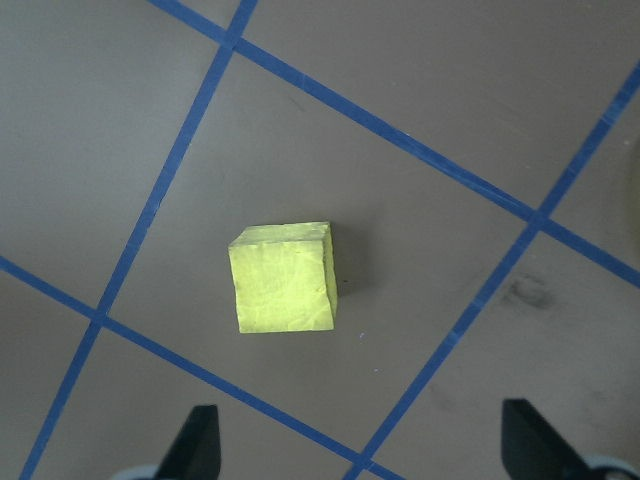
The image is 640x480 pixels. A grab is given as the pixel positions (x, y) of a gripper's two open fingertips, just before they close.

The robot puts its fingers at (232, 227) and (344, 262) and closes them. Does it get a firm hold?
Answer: Yes

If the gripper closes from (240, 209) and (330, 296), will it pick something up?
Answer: No

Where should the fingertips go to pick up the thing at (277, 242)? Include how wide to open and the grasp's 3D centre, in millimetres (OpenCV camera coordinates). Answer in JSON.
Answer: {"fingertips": [[230, 277], [346, 269]], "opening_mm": 80, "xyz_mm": [-24, 23, 313]}

